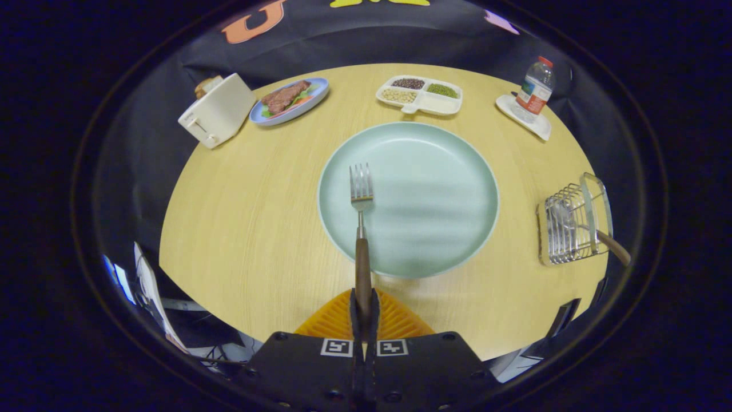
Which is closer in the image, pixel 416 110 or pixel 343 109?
pixel 416 110

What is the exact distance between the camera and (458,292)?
6.51 inches

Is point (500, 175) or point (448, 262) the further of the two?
point (500, 175)

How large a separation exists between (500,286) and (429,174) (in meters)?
0.18

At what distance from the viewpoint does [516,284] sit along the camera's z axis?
15.4 cm

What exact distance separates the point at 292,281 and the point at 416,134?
0.901ft

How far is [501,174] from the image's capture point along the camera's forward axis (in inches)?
8.42

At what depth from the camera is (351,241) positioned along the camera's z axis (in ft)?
0.62

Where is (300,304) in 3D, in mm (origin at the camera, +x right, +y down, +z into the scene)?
(-84, 129, 179)

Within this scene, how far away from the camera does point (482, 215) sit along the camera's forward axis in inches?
7.16

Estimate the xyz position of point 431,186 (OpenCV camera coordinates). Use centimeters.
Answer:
(7.3, -3.3, 21.3)

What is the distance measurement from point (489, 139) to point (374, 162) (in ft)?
0.67

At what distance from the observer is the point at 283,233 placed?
216 millimetres

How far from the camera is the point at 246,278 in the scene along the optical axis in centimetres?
19.5

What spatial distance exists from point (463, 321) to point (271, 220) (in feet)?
0.93

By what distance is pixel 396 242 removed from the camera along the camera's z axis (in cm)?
19.0

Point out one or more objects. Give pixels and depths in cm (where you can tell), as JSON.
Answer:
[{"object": "wire cutlery holder", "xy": [572, 226]}, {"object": "white toaster", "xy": [217, 111]}, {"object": "spoon", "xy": [595, 233]}, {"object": "round wooden table", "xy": [239, 229], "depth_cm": 22.5}, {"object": "small white dish", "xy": [523, 117]}, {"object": "water bottle", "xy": [535, 86]}]

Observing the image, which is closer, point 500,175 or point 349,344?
point 349,344
